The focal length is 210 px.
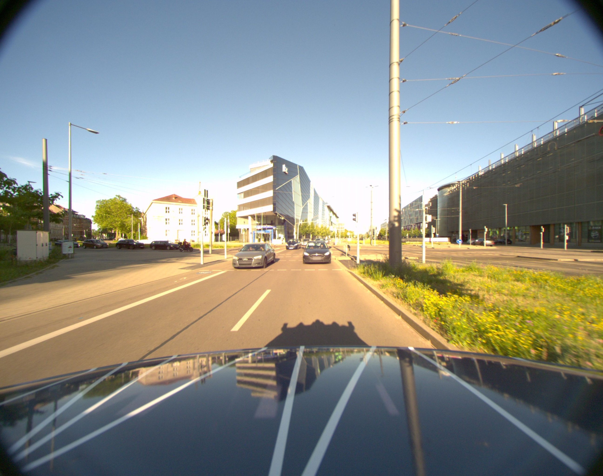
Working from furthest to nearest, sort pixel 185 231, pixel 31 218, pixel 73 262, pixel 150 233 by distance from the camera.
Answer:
pixel 150 233 → pixel 185 231 → pixel 31 218 → pixel 73 262

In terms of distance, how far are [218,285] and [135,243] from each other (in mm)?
35128

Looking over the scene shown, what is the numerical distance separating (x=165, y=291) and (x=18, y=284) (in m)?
5.28

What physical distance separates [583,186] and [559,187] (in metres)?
4.63

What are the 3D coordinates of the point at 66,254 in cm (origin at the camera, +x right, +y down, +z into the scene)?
(-1726, 105, 1549)

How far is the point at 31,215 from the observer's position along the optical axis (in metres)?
18.2

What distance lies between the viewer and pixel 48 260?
40.4 feet

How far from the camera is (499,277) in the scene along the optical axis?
316 inches

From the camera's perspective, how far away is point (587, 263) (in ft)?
44.4

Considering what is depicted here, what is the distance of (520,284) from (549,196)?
5743cm

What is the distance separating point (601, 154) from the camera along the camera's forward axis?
112 ft

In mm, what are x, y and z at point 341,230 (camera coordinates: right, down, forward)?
(9380, -2308, 51605)

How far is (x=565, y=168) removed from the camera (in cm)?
4032

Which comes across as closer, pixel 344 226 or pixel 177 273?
pixel 177 273

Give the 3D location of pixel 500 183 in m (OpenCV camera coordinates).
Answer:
(54.58, -15.54, 58.50)

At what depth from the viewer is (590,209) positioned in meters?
36.4

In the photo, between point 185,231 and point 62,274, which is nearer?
point 62,274

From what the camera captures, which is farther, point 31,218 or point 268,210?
point 268,210

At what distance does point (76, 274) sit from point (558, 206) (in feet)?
227

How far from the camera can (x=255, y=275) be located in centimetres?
1014

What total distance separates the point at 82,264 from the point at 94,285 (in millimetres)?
7900

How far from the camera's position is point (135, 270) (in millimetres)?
11239

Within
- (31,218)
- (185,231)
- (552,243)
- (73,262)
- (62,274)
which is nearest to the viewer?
(62,274)
